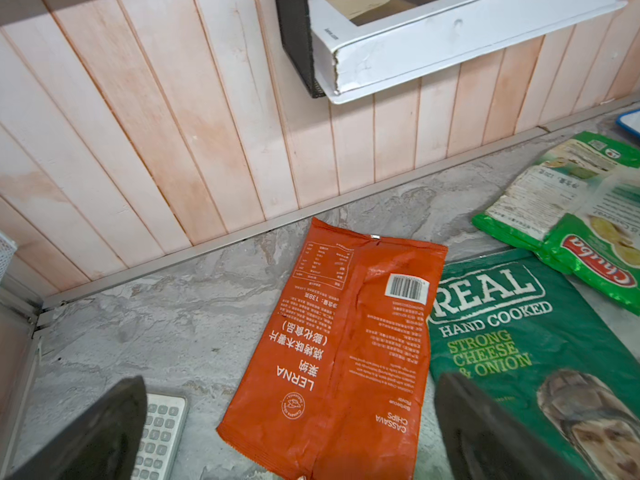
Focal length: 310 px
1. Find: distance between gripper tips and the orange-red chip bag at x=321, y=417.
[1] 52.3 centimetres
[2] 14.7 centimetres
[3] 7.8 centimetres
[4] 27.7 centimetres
4
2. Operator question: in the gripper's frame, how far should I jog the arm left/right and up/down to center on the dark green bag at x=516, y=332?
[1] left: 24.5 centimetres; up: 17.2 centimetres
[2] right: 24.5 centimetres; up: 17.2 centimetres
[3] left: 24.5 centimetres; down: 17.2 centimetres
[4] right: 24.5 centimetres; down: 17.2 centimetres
4
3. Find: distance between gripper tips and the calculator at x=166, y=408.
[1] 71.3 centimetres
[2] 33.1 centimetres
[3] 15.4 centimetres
2
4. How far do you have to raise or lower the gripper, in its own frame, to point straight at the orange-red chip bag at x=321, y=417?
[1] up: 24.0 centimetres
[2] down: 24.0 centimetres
2
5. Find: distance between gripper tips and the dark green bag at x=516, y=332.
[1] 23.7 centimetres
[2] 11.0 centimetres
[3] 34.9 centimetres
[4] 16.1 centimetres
3
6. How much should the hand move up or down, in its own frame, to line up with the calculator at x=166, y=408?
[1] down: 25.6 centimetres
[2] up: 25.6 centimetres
1
